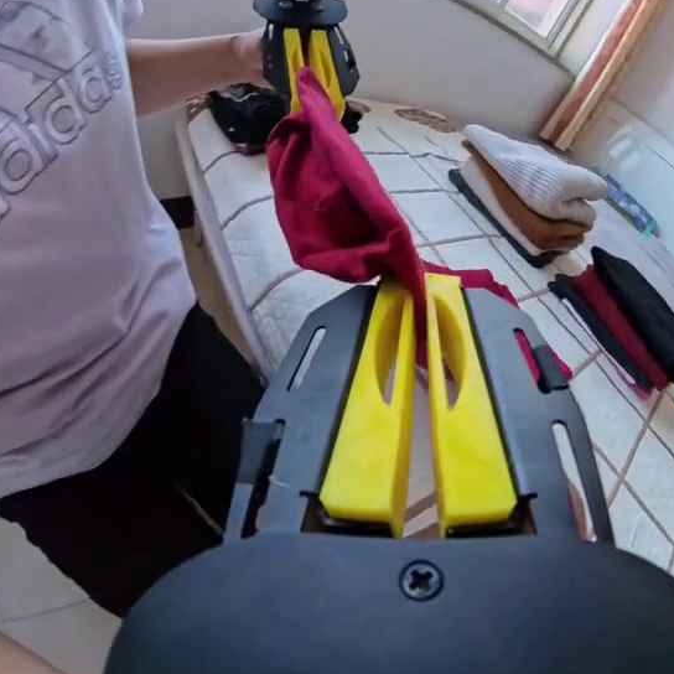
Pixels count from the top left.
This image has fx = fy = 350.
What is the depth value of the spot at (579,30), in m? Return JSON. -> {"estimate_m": 1.273}
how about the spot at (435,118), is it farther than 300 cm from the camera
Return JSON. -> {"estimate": false}
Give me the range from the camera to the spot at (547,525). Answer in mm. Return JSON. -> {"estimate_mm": 51}
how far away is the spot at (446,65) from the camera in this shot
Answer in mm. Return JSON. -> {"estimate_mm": 1192}
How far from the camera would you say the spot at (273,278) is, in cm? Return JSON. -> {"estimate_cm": 56.4}
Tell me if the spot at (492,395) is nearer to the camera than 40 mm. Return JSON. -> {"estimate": false}
